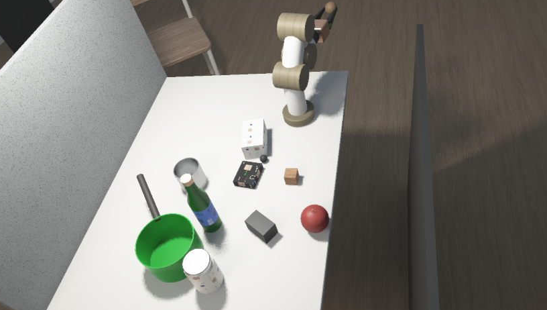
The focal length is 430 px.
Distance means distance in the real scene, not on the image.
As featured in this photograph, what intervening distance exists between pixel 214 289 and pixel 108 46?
0.901m

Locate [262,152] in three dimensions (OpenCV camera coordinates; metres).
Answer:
(-0.037, -0.008, 1.411)

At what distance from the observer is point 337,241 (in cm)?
202.5

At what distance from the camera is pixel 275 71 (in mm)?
1363

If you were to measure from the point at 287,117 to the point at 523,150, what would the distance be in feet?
4.538

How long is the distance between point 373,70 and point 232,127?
1518mm

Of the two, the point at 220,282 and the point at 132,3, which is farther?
the point at 132,3

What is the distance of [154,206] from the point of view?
125.6cm

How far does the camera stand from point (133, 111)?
161.4cm

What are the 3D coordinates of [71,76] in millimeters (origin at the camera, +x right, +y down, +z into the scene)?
(-616, -238, 1303)

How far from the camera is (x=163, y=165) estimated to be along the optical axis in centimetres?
149.9

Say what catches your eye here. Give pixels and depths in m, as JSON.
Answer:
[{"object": "cube", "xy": [291, 176], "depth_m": 1.305}, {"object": "jar", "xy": [202, 270], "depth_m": 1.071}, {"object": "mug", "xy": [190, 169], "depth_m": 1.418}, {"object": "pot", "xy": [165, 241], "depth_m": 1.285}]

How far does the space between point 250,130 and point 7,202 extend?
720 mm

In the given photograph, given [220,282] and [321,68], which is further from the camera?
[321,68]

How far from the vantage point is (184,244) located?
1263 mm

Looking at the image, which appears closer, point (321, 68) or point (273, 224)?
point (273, 224)

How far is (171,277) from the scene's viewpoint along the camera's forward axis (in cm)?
116.9

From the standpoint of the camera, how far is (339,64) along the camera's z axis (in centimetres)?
287.0
